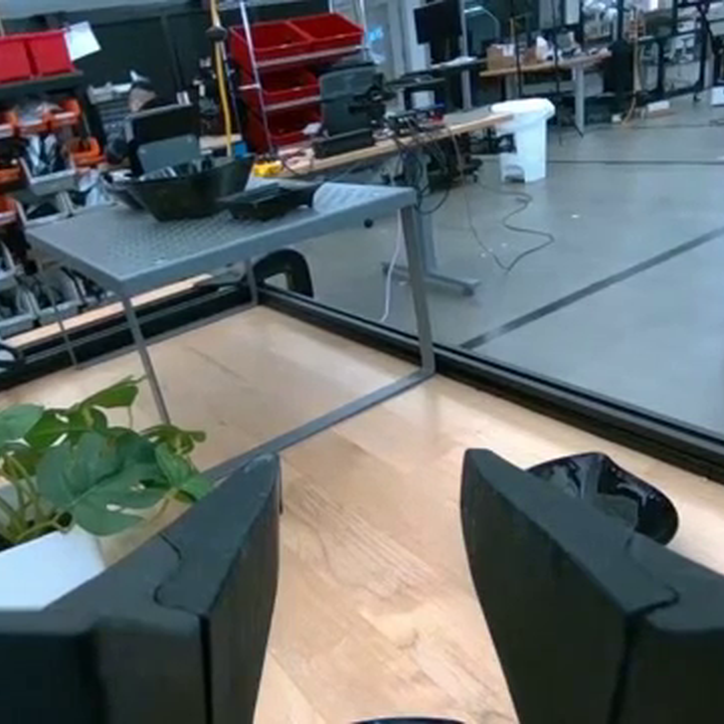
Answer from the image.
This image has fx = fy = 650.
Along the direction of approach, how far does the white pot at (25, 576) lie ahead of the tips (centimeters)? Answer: 17.1 cm ahead.
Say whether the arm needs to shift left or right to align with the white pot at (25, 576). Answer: Should be left.
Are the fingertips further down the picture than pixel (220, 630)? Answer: No.
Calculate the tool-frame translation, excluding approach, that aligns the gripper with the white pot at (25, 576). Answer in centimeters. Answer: It's 15.0 cm left and 15.8 cm down.
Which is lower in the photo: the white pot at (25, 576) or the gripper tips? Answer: In the photo, the white pot at (25, 576) appears lower than the gripper tips.
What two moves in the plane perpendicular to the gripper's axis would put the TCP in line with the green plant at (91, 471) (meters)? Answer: Go 0.108 m left and 0.096 m down.
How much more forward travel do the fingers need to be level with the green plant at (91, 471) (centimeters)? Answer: 16.9 cm more.
